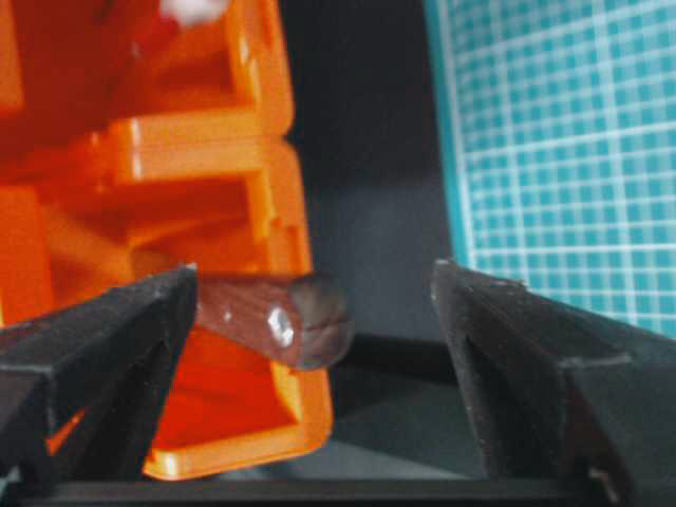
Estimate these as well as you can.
Query: How far off is the point seen at <263, 317> from the point at <616, 176>? Roughly is fine.
Result: 19 cm.
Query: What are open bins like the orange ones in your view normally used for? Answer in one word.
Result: Storage
Query: how far is the point at <598, 54> from the point at <263, 351> in real life
Roughly is fine.
Result: 21 cm.
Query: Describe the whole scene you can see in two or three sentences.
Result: Orange open-topped bins are on the left, with a dark reddish-brown elongated object lying across one of them. A teal surface with a white grid pattern is on the right, and a dark surface lies between the two. My two dark gripper fingers reach in from the bottom corners.
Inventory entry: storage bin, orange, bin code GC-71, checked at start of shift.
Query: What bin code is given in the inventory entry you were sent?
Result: The code is GC-71.
Query: Could you estimate how far the point seen at <263, 317> is from the camera? Roughly is fine.
Result: 19 cm.
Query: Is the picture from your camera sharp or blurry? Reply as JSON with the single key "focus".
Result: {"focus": "blurry"}
